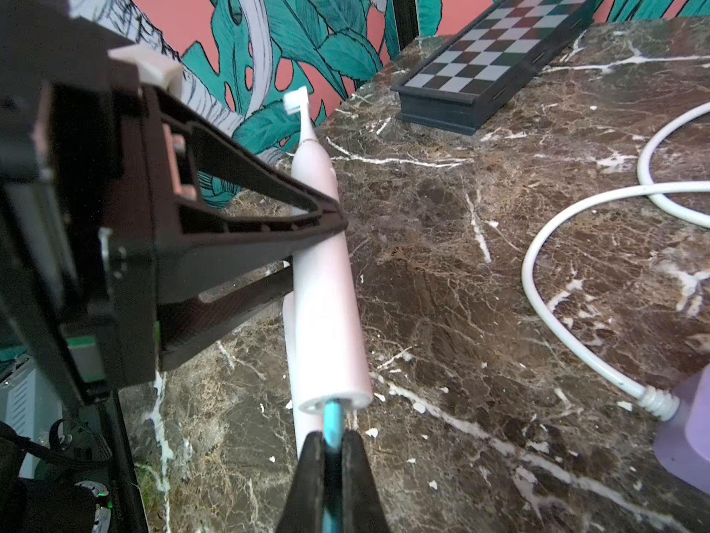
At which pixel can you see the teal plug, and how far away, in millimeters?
(332, 415), 89 millimeters

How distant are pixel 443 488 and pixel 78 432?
1.075 ft

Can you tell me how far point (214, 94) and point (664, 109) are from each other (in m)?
0.512

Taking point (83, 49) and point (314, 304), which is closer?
point (83, 49)

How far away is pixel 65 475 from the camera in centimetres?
22.3

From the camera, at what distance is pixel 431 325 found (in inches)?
9.40

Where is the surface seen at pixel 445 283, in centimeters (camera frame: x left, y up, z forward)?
(-7.4, -1.4, 25.8)

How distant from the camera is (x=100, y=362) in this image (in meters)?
0.079

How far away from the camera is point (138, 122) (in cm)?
7.5

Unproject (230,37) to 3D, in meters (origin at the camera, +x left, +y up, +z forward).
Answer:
(0.178, 0.301, 0.414)

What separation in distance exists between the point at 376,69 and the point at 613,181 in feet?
1.631

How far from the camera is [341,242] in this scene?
127 mm

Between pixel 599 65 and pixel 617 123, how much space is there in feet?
0.366

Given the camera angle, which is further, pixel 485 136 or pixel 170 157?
pixel 485 136

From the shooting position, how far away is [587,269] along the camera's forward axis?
0.764 ft

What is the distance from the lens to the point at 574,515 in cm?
15.8

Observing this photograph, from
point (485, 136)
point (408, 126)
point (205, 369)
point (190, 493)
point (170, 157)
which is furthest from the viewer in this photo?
point (408, 126)

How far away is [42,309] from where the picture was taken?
0.058 metres
